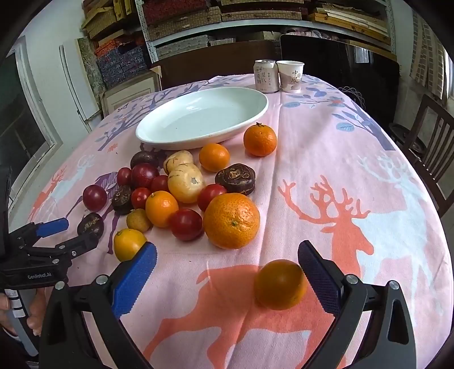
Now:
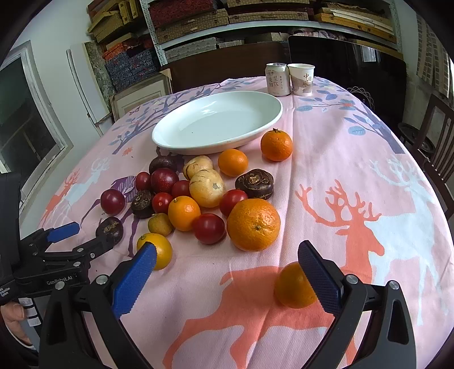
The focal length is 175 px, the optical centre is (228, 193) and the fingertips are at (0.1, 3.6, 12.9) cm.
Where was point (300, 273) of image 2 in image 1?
[282, 272]
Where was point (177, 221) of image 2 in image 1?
[153, 217]
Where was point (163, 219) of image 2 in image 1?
[141, 215]
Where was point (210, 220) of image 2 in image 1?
[187, 216]
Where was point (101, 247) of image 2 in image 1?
[84, 245]
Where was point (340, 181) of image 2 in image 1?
[326, 177]
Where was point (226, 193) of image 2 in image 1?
[204, 187]
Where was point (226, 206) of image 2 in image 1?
[204, 201]
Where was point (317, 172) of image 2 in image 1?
[302, 167]
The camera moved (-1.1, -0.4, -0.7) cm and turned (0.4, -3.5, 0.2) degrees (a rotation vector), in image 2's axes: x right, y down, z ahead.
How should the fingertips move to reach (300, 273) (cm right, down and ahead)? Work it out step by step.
In image 1: (282, 272)
Lens distortion: too large to triangulate
Estimated depth ≈ 10.8 cm
Right of the camera ≈ 5.1 cm
Down from the camera ≈ 5.7 cm
Offset = (right, down, depth) - fingertips = (5.1, 5.7, 10.8) - (0.1, 3.6, 12.9) = (5.0, 2.1, -2.1) cm
Between the fingers? maybe
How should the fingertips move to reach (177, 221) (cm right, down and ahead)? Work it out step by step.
In image 1: (153, 217)
Lens distortion: too large to triangulate
Estimated depth ≈ 17.1 cm
Right of the camera ≈ -5.2 cm
Down from the camera ≈ 2.9 cm
Offset = (right, down, depth) - fingertips = (-5.2, 2.9, 17.1) - (0.1, 3.6, 12.9) = (-5.3, -0.7, 4.2) cm
Between the fingers? no
